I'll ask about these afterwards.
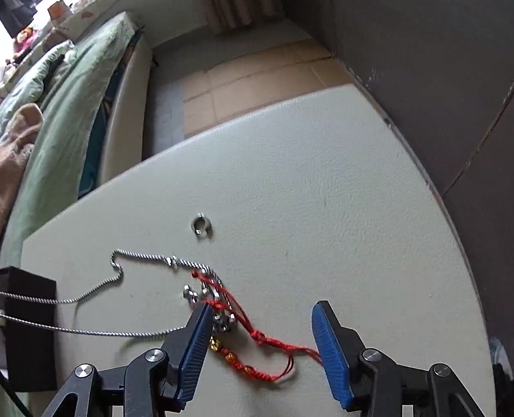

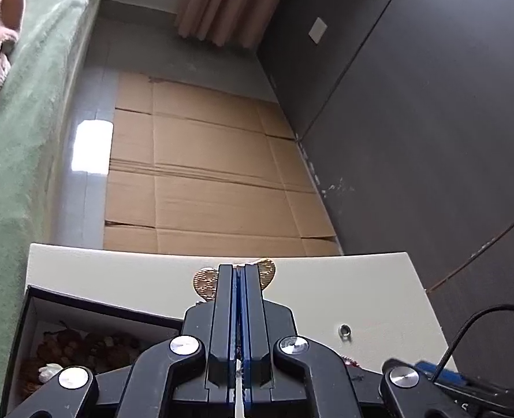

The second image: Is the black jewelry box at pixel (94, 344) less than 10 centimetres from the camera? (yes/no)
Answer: no
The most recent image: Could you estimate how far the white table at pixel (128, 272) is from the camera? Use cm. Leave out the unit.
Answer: 27.6
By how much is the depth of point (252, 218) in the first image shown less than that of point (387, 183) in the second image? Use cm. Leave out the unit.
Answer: 76.3
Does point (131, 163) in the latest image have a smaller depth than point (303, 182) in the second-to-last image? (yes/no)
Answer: no
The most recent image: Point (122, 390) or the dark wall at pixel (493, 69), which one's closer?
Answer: point (122, 390)
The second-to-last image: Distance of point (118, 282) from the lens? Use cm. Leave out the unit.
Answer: 16.4
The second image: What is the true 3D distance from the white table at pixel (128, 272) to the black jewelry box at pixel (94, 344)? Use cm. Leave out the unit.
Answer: 8.2
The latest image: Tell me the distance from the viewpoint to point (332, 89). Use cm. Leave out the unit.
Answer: 115.4
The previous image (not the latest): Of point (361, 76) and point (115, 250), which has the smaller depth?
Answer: point (115, 250)
